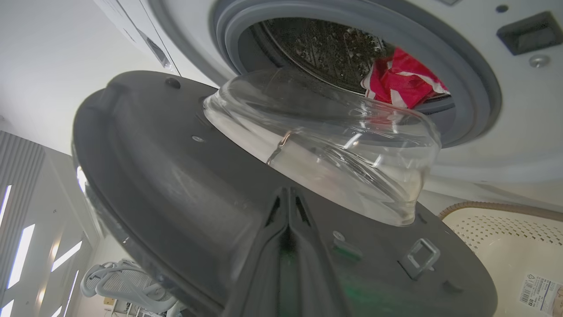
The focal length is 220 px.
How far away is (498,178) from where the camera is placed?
314 millimetres

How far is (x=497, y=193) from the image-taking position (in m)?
0.368

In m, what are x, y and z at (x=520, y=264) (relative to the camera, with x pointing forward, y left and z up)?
(0.395, -0.469, -0.209)

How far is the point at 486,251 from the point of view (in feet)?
1.306

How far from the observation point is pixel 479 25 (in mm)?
118

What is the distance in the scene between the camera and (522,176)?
0.274 metres

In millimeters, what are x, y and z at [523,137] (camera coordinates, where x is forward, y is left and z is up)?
(203, -240, 20)

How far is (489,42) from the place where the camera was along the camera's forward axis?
0.411ft

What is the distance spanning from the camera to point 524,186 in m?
0.294

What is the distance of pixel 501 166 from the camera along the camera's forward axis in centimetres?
28.1

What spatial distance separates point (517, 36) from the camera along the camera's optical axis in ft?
0.373

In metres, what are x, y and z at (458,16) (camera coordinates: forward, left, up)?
(0.119, -0.103, 0.082)
